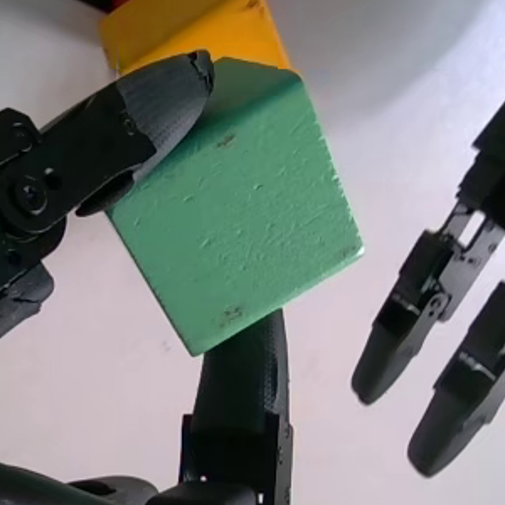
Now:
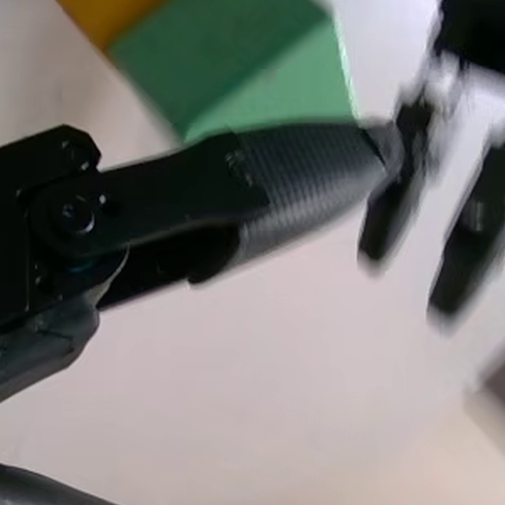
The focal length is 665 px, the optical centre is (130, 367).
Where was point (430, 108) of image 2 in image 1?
[451, 241]
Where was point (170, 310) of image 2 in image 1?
[175, 396]
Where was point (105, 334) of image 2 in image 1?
[103, 400]
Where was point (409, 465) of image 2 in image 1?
out of view
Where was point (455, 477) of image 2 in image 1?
out of view
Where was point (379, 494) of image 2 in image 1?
out of view
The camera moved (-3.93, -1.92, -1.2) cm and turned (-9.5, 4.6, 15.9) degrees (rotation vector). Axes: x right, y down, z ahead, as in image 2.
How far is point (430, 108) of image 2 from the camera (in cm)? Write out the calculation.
Match in image 1: (451, 241)
Lens distortion: small
Corrected for the turn = (451, 241) rotated by (9.5, -4.6, -15.9) degrees = (341, 50)
Shift in x = 341 - 430 = -89 px
Pixels from centre = 341 - 130 = 211 px
Depth = (focal length * move right - pixels from centre * move ahead) / shift = (665 * (-3.93) - 211 * (-1.2)) / (-89) = (-2613.45 - (-253.2)) / (-89) = -2360.25 / (-89) = 26.5 cm
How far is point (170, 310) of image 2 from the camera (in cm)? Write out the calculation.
Match in image 1: (175, 396)
Lens distortion: small
Corrected for the turn = (175, 396) rotated by (9.5, -4.6, -15.9) degrees = (113, 281)
Shift in x = 113 - 170 = -57 px
Pixels from centre = 113 - 130 = -17 px
Depth = (focal length * move right - pixels from centre * move ahead) / shift = (665 * (-3.93) - (-17) * (-1.2)) / (-57) = (-2613.45 - 20.4) / (-57) = -2633.85 / (-57) = 46.2 cm
